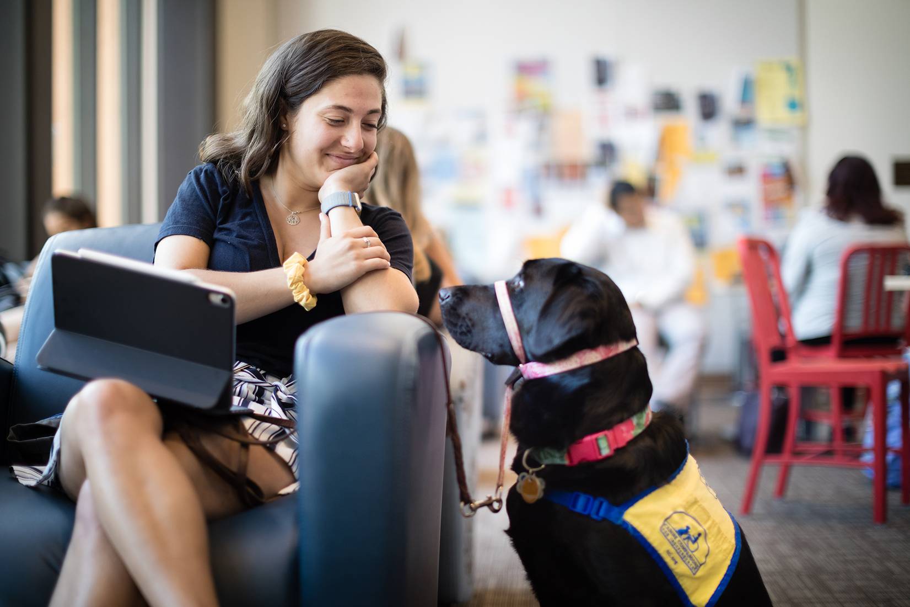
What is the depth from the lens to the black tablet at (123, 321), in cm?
96.7
